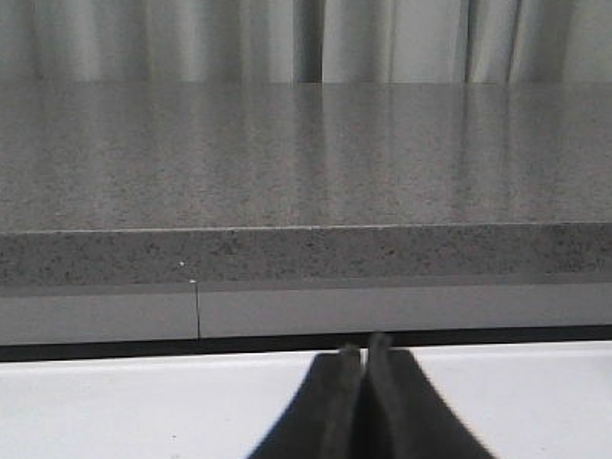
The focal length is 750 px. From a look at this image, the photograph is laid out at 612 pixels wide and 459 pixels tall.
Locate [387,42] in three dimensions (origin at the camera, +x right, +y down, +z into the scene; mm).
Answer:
(124, -284, 1135)

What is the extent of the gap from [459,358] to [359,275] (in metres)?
0.09

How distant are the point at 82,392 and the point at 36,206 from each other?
0.471 ft

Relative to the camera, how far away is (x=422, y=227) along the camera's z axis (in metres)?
0.51

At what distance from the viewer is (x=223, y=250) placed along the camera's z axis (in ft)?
1.69

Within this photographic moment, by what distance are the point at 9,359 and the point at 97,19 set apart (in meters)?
0.68

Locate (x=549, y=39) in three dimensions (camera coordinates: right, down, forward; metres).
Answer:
(0.380, -0.296, 1.149)

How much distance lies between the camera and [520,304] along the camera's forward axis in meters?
0.54

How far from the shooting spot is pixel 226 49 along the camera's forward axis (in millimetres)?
1150

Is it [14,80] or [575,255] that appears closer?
[575,255]

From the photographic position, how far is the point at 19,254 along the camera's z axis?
512 mm

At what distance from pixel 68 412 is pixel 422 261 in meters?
0.25

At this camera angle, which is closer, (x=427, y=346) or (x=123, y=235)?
(x=123, y=235)

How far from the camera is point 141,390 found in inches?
19.78

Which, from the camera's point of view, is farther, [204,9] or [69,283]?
[204,9]

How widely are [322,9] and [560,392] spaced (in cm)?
77.5

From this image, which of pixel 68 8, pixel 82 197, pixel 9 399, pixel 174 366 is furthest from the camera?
pixel 68 8

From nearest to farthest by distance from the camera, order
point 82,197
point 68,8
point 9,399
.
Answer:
point 9,399 → point 82,197 → point 68,8

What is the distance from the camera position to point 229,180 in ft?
2.04

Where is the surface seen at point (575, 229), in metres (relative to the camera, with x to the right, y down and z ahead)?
(0.188, 0.000, 0.512)

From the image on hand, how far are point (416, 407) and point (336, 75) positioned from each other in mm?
1069

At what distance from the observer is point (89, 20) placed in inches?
43.21

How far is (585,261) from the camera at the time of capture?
0.52 meters
